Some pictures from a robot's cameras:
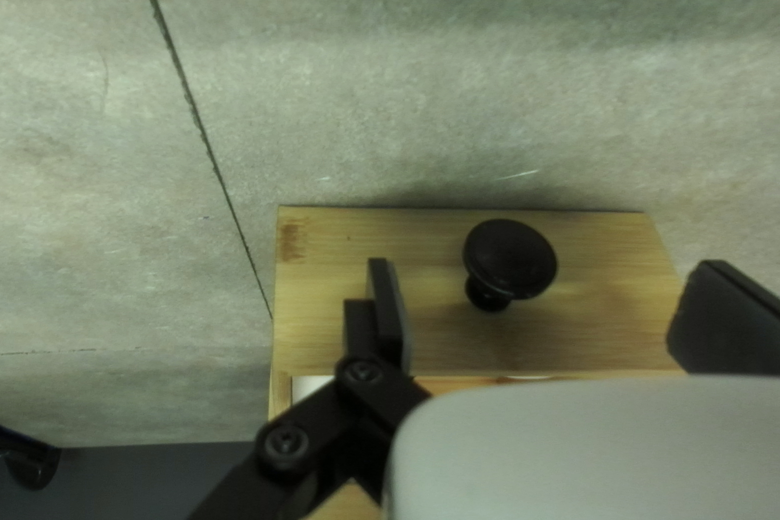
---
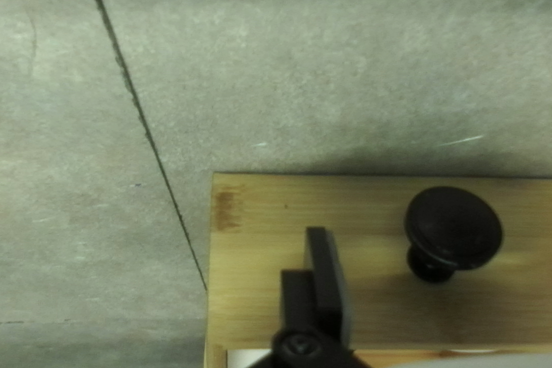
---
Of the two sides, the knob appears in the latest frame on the right.
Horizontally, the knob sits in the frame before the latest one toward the right.
